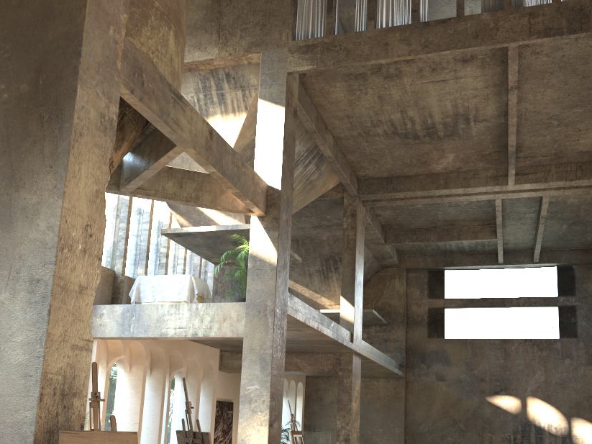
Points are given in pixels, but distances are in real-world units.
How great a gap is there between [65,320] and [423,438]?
77.0ft

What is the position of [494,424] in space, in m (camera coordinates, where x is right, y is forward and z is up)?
(8.27, 25.35, -8.37)

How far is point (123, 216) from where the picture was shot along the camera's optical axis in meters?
15.6

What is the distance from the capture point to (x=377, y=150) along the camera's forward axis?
18215 mm

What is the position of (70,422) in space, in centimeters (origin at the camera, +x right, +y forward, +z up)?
(-196, 536, -174)

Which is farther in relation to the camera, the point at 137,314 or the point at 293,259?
the point at 293,259

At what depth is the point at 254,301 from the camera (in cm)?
1218

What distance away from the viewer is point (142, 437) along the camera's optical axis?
15722 mm

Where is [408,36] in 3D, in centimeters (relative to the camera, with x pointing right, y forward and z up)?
(221, 1292, 361)

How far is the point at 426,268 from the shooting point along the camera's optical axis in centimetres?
2822

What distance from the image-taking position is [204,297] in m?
14.5

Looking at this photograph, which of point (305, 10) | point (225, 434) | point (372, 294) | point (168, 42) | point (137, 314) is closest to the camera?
point (168, 42)

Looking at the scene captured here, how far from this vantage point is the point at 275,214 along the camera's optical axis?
41.4 feet

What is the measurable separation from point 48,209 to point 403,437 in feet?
76.8

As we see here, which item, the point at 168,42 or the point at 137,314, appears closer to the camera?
the point at 168,42

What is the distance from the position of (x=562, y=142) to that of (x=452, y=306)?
38.8 ft

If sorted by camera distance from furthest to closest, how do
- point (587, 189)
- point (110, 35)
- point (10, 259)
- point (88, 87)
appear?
point (587, 189), point (110, 35), point (88, 87), point (10, 259)

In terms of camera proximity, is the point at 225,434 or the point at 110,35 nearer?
the point at 110,35

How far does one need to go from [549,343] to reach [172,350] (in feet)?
54.6

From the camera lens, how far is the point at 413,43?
42.1 feet

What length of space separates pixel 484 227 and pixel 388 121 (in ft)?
30.3

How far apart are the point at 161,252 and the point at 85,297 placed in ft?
38.1

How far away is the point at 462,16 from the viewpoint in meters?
12.7
